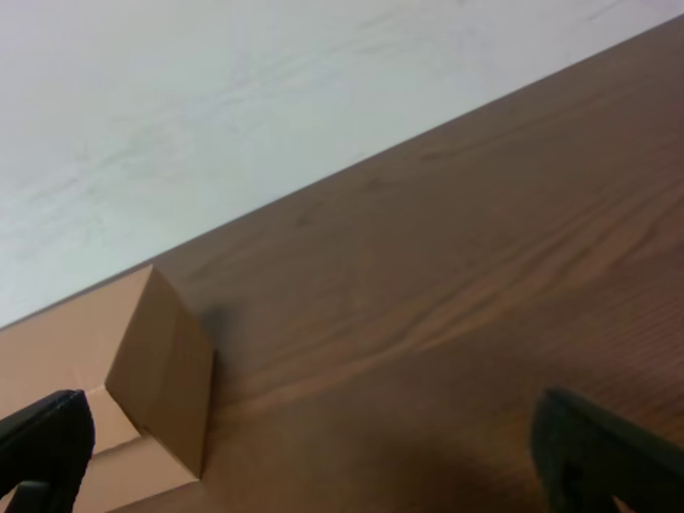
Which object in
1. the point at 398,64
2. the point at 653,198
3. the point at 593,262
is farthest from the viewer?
the point at 398,64

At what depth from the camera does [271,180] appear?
60.8 centimetres

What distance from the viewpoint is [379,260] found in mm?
427

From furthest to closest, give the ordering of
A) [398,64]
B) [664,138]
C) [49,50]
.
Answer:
[398,64], [49,50], [664,138]

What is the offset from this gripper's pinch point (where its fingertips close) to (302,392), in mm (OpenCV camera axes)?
(-21, 64, 238)

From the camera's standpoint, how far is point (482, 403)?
0.276 metres

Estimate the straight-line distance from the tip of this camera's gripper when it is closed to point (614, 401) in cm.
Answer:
21.9

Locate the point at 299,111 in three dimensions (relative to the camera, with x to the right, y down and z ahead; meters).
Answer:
(-0.053, -0.179, 0.570)

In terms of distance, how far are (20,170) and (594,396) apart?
61.8cm

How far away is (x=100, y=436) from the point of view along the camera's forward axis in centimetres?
26.1

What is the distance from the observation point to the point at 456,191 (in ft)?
1.551

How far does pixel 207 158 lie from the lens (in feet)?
1.882

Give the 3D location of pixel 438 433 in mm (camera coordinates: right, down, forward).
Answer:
(55, 102, 270)

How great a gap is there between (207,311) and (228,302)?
0.025 metres

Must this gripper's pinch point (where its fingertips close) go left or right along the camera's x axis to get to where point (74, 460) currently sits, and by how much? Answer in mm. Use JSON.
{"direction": "left", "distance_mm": 45}

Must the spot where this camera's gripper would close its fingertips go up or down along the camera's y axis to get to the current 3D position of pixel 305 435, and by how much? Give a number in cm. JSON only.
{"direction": "down", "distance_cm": 8.3}

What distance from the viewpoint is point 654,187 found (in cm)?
37.1

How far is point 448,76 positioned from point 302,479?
19.67 inches

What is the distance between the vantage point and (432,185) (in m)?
0.499

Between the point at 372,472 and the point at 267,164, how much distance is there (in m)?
0.425

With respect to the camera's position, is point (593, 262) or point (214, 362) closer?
point (593, 262)

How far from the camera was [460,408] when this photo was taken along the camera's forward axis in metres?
0.278

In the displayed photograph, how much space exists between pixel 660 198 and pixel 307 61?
38.2cm

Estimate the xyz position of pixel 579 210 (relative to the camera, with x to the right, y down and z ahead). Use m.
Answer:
(0.188, -0.037, 0.382)

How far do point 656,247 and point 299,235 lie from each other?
1.068 ft

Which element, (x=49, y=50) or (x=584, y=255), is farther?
(x=49, y=50)

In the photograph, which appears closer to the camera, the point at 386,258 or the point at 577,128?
the point at 386,258
